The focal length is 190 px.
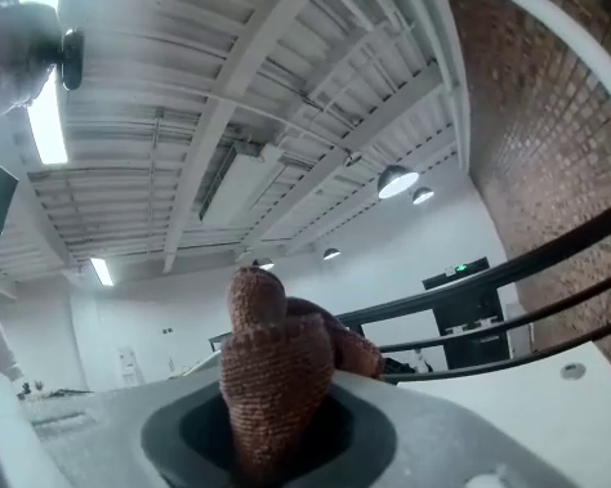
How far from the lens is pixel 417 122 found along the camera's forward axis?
286.9cm

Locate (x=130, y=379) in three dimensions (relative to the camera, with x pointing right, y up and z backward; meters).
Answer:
(-3.231, -2.529, -2.244)

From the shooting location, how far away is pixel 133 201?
1.955 meters

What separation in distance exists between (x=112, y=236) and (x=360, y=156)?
3803 millimetres

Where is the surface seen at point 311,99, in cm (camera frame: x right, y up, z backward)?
(9.0, 133.3, -161.9)

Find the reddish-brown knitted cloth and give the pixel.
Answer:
[273,376]

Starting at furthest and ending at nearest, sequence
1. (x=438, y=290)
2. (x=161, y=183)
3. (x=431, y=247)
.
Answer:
(x=431, y=247)
(x=161, y=183)
(x=438, y=290)

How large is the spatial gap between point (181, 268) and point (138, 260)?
0.992 m

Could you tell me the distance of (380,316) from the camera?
91.8cm

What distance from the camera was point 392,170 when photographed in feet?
6.572

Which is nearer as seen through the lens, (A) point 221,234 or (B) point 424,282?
(A) point 221,234

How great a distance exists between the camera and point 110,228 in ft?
6.818

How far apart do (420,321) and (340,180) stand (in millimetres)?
4241

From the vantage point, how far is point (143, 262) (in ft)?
11.120

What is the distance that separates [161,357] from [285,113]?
468.5 cm

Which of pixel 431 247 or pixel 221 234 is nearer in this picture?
pixel 221 234

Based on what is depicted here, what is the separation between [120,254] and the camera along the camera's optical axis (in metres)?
2.713

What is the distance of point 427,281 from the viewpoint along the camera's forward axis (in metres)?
4.997
